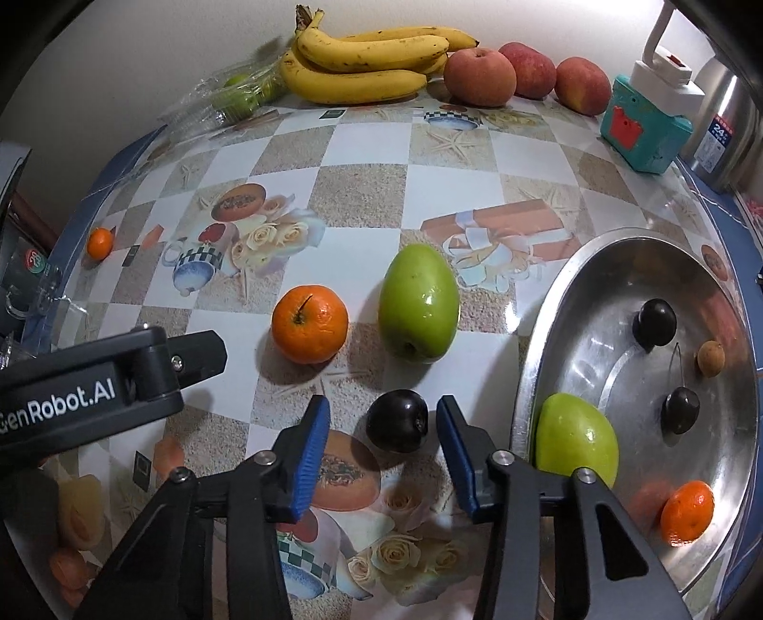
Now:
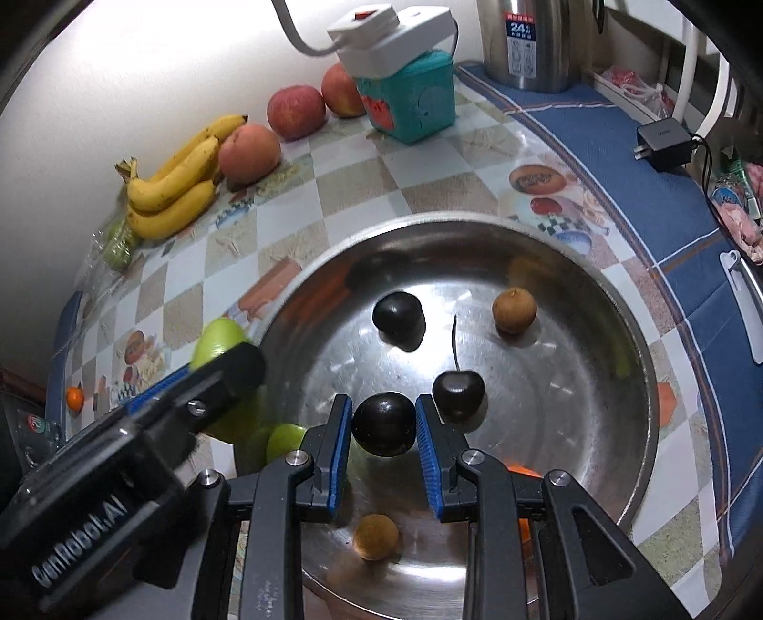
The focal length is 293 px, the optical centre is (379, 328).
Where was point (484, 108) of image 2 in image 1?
[678, 175]
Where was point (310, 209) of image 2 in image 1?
[560, 169]
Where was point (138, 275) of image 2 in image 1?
[267, 128]
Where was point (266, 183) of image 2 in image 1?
[494, 115]
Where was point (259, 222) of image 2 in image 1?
[496, 146]
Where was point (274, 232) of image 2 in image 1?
[520, 167]
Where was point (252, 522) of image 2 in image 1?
on the gripper
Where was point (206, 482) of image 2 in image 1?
on the gripper
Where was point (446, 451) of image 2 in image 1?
on the gripper
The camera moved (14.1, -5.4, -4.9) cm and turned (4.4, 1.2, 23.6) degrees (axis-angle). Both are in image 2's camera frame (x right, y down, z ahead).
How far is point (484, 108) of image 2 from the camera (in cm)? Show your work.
Same point in image 1: (678, 175)
Lens distortion: too large to triangulate
Estimated depth ~ 24.5 cm
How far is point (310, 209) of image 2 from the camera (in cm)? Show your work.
Same point in image 1: (560, 169)
Lens distortion: too large to triangulate
Estimated depth ~ 23.7 cm
